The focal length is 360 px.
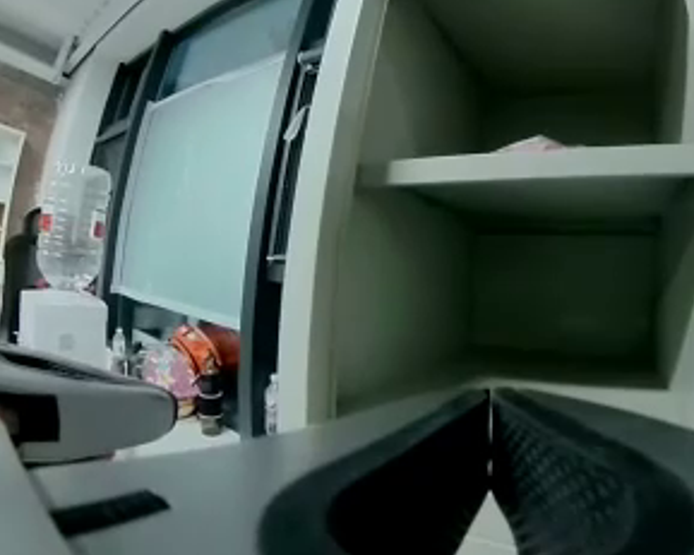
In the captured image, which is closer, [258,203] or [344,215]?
[344,215]

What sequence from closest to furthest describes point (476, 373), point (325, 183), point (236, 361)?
1. point (325, 183)
2. point (476, 373)
3. point (236, 361)

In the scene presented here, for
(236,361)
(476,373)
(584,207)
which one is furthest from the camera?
(236,361)

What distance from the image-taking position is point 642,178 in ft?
0.566

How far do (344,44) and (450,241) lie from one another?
0.304 metres

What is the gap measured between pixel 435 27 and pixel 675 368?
0.496 meters

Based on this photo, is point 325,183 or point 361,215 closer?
point 325,183

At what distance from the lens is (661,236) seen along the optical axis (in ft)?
1.115

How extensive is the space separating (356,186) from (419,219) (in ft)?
0.391

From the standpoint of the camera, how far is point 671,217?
0.920 ft

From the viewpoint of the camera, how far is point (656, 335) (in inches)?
14.81

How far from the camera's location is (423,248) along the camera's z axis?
1.368 feet

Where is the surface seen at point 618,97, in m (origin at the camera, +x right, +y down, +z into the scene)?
(0.417, -0.287, 0.416)

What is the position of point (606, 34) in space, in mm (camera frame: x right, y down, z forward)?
(302, -303, 303)

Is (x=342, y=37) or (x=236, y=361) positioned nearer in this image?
(x=342, y=37)

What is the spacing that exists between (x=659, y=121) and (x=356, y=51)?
0.398m

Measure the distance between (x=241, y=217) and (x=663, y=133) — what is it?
60.37 inches

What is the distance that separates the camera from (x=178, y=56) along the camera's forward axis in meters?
2.395

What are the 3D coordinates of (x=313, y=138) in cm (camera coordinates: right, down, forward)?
(-2.9, -10.2, 26.7)

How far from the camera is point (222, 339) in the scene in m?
1.677

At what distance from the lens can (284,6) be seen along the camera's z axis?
164.6 cm

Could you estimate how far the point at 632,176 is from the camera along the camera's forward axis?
17.3 cm

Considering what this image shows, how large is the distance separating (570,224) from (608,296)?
0.143 m
